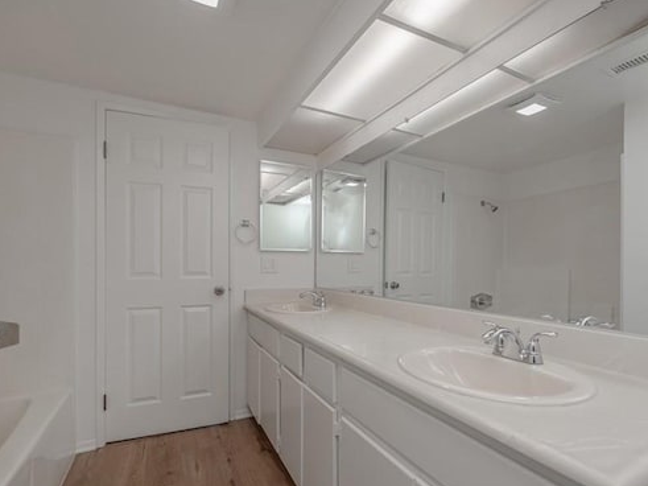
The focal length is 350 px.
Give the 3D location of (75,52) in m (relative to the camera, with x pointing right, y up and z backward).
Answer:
(-1.25, 0.97, -1.93)

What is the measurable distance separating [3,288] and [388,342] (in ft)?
6.97

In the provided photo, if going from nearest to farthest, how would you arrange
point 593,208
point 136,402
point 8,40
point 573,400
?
point 573,400, point 593,208, point 8,40, point 136,402

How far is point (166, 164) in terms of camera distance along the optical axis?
7.99 ft

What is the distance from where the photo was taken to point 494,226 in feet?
4.41

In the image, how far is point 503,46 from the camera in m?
1.24

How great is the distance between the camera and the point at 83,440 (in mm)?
2177

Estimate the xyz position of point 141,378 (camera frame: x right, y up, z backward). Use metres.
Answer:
(-1.16, -0.88, -2.31)

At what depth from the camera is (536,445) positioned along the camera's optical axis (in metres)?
0.50

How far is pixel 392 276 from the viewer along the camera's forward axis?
1.91 m

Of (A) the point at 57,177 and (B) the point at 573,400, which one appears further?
(A) the point at 57,177

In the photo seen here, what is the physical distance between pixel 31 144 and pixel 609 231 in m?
2.79

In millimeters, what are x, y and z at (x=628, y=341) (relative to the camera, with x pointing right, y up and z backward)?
(795, -256, -823)

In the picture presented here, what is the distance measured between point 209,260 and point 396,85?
65.8 inches

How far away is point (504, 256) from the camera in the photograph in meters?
1.28

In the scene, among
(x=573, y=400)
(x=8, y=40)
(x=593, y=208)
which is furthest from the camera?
(x=8, y=40)

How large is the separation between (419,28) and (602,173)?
825 mm

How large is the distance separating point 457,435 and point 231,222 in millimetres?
2178

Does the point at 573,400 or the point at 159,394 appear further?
the point at 159,394

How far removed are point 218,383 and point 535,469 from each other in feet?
7.58

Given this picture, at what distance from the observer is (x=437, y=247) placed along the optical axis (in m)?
1.61

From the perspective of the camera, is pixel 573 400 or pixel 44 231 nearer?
pixel 573 400

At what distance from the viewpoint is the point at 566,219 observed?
1.07m
